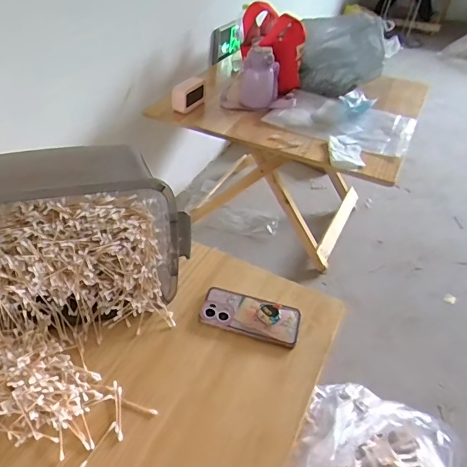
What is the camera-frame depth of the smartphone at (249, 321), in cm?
71.0
